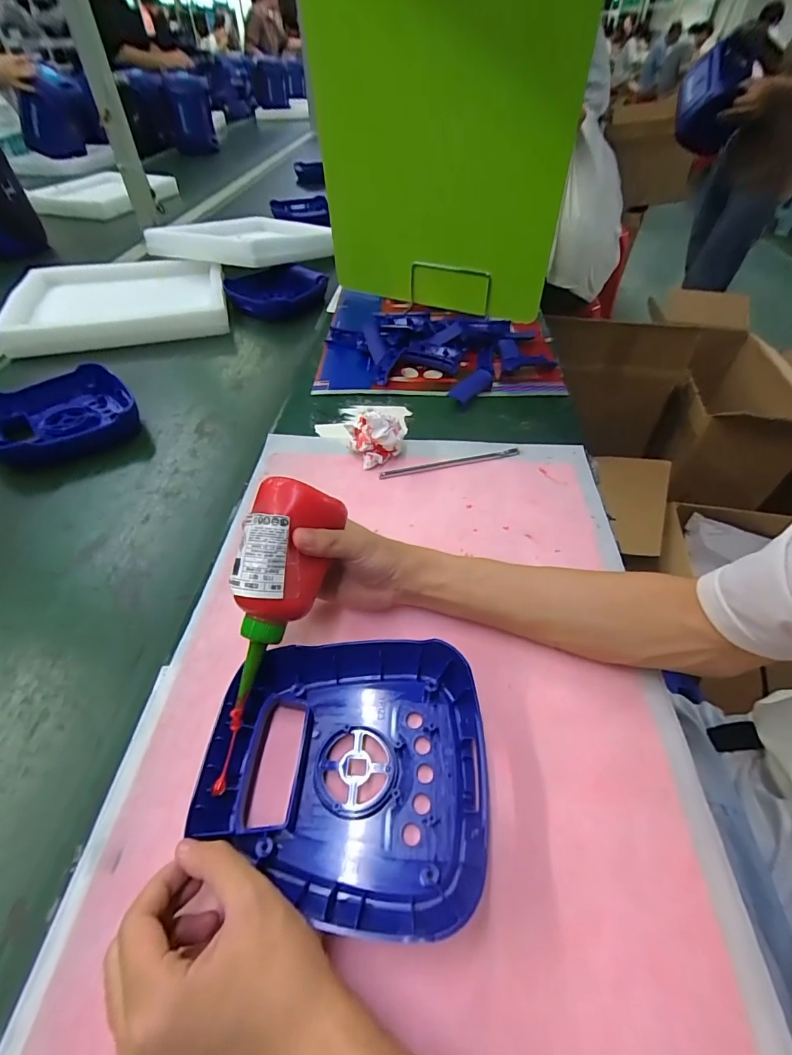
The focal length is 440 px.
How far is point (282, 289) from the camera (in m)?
0.835
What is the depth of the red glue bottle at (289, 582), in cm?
31.5
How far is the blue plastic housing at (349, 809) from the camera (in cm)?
29.9
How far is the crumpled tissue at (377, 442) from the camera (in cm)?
53.4
